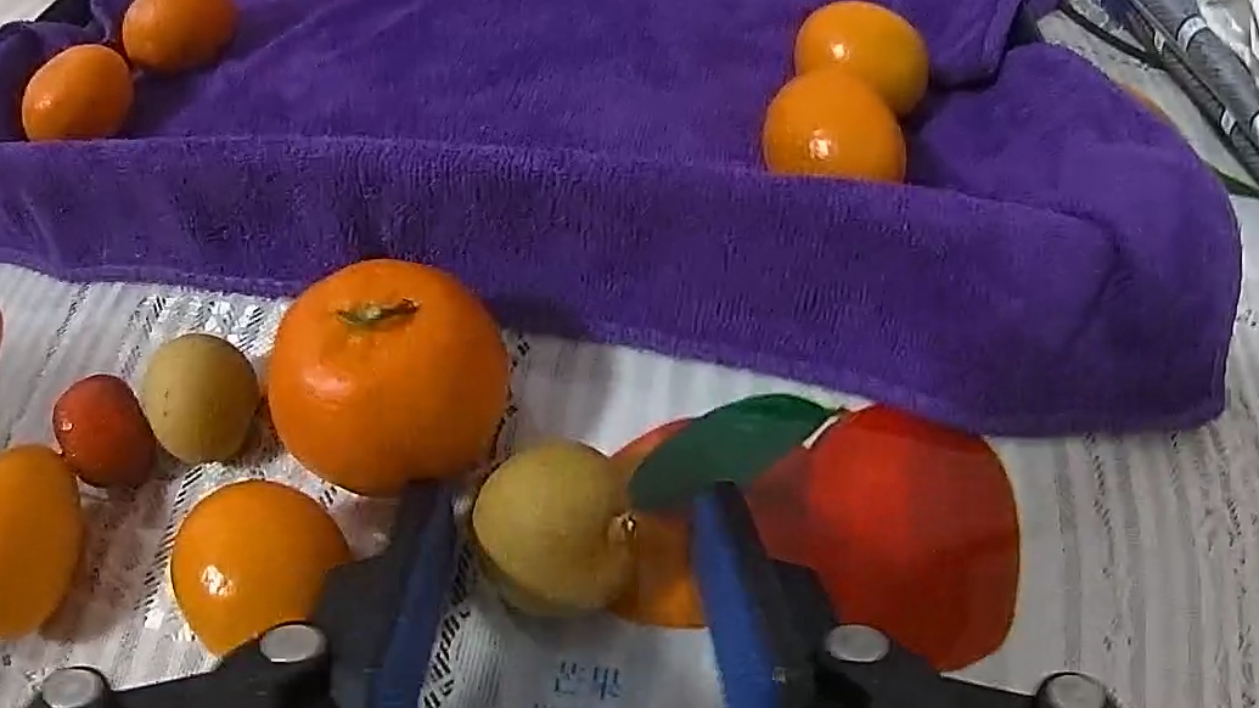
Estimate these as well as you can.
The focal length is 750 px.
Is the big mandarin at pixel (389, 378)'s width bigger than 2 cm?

yep

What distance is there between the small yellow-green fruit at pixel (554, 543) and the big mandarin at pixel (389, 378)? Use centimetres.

3.5 cm

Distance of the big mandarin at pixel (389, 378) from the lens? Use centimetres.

11.2 cm

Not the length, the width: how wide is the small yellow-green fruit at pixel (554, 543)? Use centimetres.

2.4 cm

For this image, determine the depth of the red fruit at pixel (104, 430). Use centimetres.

12.8 cm

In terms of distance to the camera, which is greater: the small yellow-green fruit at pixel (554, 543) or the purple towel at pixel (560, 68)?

the purple towel

